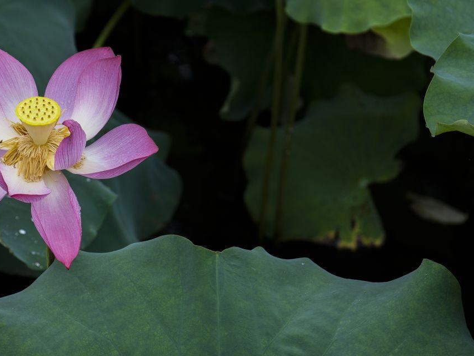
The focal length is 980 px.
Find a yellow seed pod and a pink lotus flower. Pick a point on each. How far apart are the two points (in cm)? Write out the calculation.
Yellow seed pod: pixel (38, 111), depth ~ 88.9 cm
Pink lotus flower: pixel (29, 141), depth ~ 91.8 cm
Gap in the image plane ~ 2.8 cm
Depth gap = 91.8 - 88.9 = 2.9 cm
Total distance = sqrt(gap in the image plane**2 + depth gap**2) = sqrt(2.8**2 + 2.9**2) = 4.0 cm
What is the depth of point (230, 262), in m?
0.937
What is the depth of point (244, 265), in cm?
93.7
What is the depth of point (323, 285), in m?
0.934
